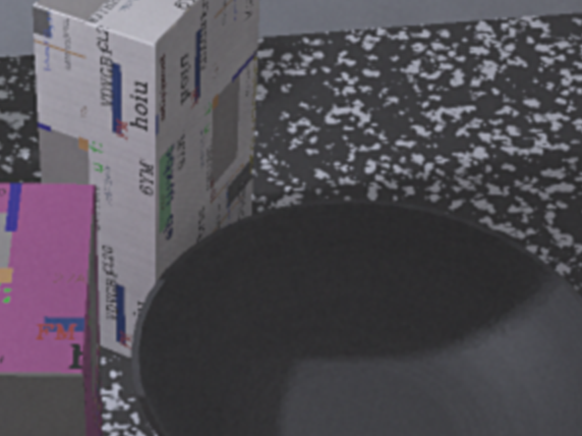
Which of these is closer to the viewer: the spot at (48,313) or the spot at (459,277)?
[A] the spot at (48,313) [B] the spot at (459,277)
A
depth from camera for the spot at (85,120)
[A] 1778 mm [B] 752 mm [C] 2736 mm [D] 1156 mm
B
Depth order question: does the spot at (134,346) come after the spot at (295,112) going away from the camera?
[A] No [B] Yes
A
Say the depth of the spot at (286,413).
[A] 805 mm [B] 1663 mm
A
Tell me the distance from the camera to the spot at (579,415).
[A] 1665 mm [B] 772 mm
B
